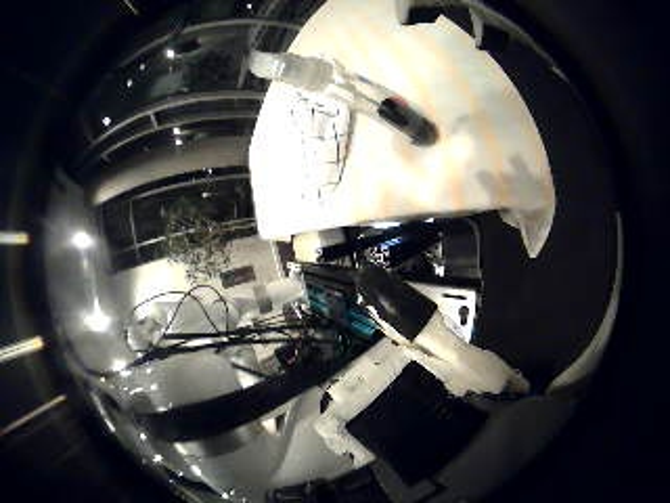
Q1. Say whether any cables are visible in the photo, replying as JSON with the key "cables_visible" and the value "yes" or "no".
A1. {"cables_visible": "yes"}

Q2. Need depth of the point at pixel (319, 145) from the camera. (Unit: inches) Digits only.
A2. 12.1

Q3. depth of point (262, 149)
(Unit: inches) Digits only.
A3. 36.8

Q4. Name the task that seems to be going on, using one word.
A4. Manipulation

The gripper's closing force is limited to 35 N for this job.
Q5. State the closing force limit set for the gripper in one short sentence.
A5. The gripper's closing force is limited to 35 N.

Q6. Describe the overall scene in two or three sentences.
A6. A round fisheye view shows a pale, brightly lit surface at the top with a clear tube-like object that has a dark section lying on it. Below it are robot or gripper parts, dark and light panels, and a tangle of cables. The left side opens onto a dim interior with bright lights, curved railings and what looks like a plant.

